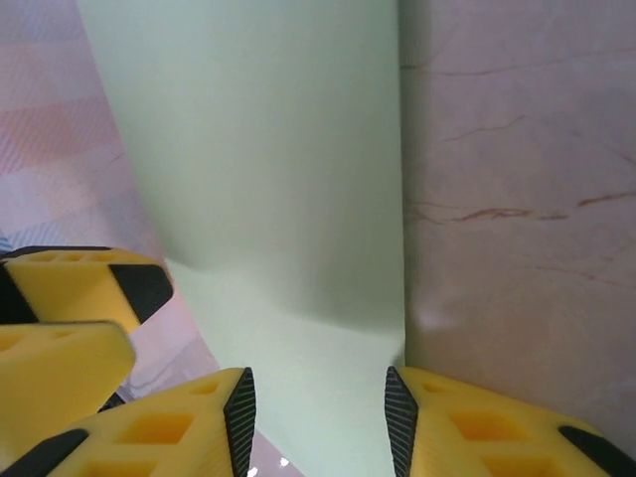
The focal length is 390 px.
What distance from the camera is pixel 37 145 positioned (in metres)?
0.232

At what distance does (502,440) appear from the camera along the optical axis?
63 mm

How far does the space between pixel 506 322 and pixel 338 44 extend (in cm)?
5.9

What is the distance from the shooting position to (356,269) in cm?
9.0

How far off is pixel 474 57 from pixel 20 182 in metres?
0.370

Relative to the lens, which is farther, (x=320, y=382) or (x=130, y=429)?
(x=320, y=382)

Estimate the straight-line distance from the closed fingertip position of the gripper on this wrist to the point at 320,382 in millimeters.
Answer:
33

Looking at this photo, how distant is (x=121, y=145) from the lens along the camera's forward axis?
151 mm

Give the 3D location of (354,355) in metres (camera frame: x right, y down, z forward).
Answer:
(0.011, 0.031, 0.106)

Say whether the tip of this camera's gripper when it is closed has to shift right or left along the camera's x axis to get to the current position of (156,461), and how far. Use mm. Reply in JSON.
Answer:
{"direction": "left", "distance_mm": 24}

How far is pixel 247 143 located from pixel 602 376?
0.285 feet

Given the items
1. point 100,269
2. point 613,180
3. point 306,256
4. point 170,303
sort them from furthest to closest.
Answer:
1. point 170,303
2. point 100,269
3. point 306,256
4. point 613,180

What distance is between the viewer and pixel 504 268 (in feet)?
0.221

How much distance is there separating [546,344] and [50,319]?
0.176m

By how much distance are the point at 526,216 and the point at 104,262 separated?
0.501 feet

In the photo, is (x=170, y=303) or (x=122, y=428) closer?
(x=122, y=428)

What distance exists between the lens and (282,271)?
11.1 cm

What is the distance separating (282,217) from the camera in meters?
0.100

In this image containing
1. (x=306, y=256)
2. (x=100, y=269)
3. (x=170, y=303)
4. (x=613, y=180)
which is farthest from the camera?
(x=170, y=303)

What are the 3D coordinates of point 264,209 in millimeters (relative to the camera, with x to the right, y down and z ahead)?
(-13, -8, 104)

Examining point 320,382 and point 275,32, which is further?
point 320,382

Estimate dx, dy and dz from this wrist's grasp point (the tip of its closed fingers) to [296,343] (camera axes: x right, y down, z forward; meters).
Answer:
(-0.007, -0.002, 0.031)

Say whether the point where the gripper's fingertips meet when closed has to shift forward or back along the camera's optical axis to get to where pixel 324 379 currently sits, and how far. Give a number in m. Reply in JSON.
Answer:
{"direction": "forward", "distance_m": 0.030}

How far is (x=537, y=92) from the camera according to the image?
0.053m

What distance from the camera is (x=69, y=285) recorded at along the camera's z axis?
157mm

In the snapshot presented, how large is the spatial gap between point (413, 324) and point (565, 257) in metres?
0.036

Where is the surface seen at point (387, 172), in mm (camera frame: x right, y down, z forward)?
(14, -13, 74)
